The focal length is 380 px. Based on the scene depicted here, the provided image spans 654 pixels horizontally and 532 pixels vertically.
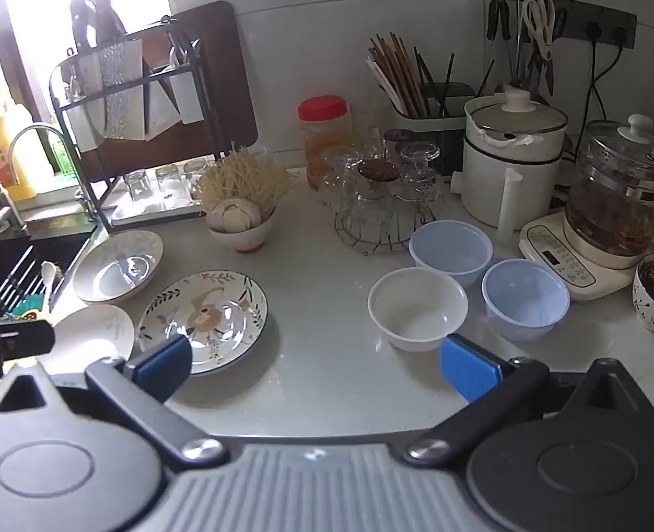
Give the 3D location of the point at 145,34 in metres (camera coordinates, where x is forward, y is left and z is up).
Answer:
(0.510, 0.302, 0.381)

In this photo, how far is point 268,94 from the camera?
719 millimetres

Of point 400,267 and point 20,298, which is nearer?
point 400,267

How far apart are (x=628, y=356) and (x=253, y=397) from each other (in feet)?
1.596

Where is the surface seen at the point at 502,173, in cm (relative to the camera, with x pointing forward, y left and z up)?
(53.5, -26.7, 13.6)

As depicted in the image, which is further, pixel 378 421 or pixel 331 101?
pixel 331 101

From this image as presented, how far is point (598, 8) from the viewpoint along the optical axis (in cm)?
54.3

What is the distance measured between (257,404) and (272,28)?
64.3 cm

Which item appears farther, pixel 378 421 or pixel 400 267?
pixel 400 267

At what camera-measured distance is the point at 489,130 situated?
20.32 inches

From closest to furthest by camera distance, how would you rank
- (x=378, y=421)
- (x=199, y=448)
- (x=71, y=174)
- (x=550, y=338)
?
(x=199, y=448)
(x=378, y=421)
(x=550, y=338)
(x=71, y=174)

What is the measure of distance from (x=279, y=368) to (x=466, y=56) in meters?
0.670

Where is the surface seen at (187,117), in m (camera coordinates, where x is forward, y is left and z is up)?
(0.606, 0.241, 0.255)

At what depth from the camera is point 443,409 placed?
0.396 metres

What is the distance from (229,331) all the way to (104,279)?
300mm

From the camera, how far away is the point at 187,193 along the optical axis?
76.5 centimetres

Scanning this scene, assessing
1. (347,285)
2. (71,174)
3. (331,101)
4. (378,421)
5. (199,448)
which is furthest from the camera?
(71,174)

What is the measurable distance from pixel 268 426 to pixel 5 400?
37.2 cm

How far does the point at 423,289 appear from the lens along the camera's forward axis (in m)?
0.496

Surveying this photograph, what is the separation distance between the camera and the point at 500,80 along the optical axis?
65.2 centimetres

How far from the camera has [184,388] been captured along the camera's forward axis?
0.446m

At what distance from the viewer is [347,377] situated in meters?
0.443

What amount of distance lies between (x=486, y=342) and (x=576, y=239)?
0.713 ft
